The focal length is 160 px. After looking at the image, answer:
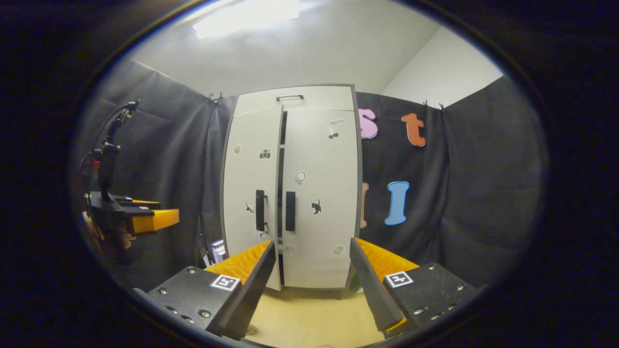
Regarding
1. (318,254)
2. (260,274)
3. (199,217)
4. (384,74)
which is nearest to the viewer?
(260,274)

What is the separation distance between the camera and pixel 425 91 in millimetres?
1030

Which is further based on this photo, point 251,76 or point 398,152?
point 251,76

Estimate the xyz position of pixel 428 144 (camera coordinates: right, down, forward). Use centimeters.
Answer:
(82.9, -26.2, 83.6)

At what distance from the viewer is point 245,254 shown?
11.1 cm

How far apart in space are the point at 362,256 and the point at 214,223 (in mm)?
973

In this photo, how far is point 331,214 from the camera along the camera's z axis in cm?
49.2

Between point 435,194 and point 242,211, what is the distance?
1137 millimetres

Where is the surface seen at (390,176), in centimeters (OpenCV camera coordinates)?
(49.8, -1.0, 86.6)

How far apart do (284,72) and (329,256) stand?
2412 mm

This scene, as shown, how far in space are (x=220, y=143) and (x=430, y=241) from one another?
5.470ft

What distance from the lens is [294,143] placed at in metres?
0.526

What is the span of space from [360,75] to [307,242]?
2457 millimetres

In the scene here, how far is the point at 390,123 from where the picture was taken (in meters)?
0.869

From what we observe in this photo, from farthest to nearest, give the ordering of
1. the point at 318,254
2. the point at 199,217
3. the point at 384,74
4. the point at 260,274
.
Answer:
the point at 384,74 > the point at 199,217 > the point at 318,254 > the point at 260,274

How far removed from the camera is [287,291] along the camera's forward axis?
500 mm

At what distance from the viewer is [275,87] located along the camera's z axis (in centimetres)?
58.6

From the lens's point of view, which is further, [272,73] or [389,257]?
[272,73]

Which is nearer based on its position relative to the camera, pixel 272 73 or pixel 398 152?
pixel 398 152

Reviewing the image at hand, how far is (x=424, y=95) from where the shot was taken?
105.8cm

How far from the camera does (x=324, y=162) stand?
0.509m

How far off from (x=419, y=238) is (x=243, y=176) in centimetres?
116.1

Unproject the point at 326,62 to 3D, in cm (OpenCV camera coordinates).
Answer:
(21.4, -177.1, 152.9)
